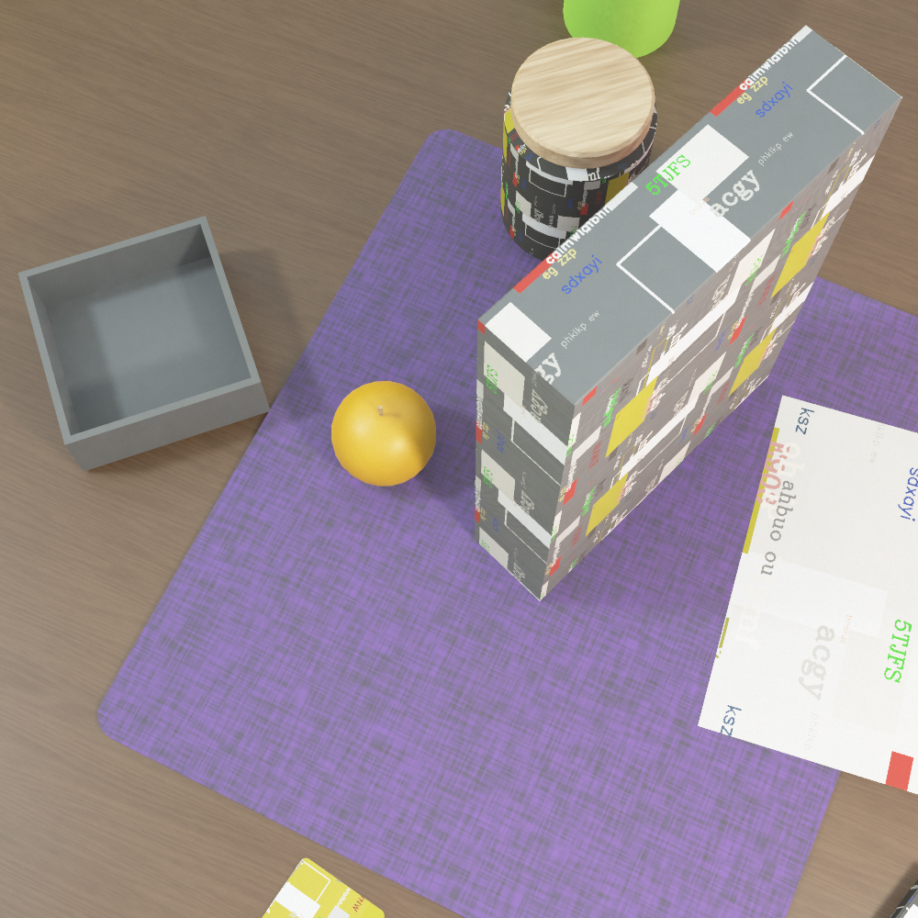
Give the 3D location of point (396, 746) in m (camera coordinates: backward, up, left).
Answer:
(-0.766, -0.159, 0.035)

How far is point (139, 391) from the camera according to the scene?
84.2cm

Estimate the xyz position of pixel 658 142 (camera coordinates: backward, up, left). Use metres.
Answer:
(-0.911, 0.207, -0.131)

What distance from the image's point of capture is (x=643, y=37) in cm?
91.6

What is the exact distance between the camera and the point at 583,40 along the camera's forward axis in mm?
788

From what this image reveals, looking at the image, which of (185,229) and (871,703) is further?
(185,229)

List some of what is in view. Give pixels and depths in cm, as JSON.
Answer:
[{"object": "jar", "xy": [572, 139], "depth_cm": 76.4}, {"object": "tray", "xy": [141, 343], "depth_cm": 85.3}]

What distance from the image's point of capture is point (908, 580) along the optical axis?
2.621 feet

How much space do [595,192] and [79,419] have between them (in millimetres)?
335

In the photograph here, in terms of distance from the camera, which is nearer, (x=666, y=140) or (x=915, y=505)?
(x=915, y=505)

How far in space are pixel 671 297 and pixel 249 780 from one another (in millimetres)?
376

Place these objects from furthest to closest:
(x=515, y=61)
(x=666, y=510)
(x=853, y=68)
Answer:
1. (x=515, y=61)
2. (x=666, y=510)
3. (x=853, y=68)

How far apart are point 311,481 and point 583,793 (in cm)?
23.9

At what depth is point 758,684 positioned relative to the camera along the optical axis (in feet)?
2.55

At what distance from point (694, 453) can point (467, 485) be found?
0.14 metres

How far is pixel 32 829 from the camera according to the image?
75.3 cm

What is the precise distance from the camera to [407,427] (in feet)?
2.55

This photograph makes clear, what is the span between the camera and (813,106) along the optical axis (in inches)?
22.92
